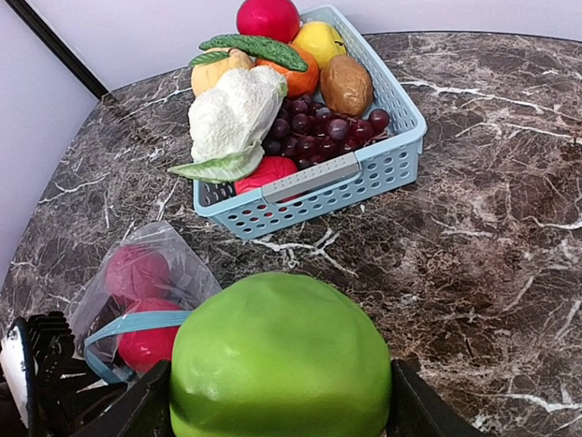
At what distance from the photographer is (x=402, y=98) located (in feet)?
0.83

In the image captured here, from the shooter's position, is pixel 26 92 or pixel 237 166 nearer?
pixel 237 166

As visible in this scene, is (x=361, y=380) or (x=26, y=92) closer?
(x=361, y=380)

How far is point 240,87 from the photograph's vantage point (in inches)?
9.79

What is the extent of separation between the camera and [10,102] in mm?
539

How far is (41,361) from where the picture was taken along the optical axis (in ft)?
0.45

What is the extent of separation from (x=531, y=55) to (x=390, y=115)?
267 millimetres

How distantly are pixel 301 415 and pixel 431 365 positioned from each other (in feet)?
0.66

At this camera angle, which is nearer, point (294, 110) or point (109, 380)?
point (109, 380)

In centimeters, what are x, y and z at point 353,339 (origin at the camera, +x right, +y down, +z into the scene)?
(1.7, 3.3, 8.2)

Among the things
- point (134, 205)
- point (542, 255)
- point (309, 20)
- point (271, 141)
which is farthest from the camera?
point (134, 205)

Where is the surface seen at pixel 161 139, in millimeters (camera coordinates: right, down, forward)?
(-219, -133, 501)

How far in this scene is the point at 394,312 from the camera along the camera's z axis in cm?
25.5

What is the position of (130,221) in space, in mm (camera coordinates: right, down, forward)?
(-234, 4, 429)

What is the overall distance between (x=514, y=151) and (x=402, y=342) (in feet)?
0.75

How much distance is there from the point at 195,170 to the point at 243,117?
58 millimetres

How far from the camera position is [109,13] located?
1.743 ft

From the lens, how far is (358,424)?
7.3 centimetres

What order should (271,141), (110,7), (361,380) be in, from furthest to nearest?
1. (110,7)
2. (271,141)
3. (361,380)

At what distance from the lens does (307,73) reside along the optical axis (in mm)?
351

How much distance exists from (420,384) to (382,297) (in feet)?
0.64

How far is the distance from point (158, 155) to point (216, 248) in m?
0.23

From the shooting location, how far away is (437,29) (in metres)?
0.43
